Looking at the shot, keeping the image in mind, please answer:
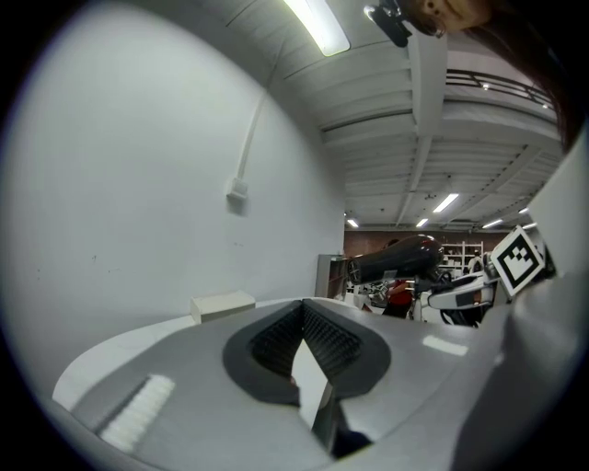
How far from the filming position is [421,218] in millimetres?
3741

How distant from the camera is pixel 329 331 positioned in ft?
0.245

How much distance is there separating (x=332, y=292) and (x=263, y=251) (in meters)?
1.254

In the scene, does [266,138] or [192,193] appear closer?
[192,193]

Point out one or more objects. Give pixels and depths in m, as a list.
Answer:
- hair dryer (395, 258): 0.204 m

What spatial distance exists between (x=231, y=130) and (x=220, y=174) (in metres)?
0.260

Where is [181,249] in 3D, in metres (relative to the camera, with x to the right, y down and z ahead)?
(-0.435, 0.058, 0.440)

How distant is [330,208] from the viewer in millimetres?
1704

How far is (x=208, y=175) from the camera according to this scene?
0.514m

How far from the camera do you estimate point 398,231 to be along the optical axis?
4138 millimetres

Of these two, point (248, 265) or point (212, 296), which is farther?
point (248, 265)

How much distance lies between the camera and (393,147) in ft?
5.090

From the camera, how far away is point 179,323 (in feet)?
1.191

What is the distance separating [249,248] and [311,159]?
1.070 m

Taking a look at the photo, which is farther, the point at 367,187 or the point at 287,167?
the point at 367,187

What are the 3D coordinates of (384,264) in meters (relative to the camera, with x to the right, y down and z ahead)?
(0.141, 0.048, 0.198)

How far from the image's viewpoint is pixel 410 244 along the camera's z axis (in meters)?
0.215

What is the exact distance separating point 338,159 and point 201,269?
7.539ft
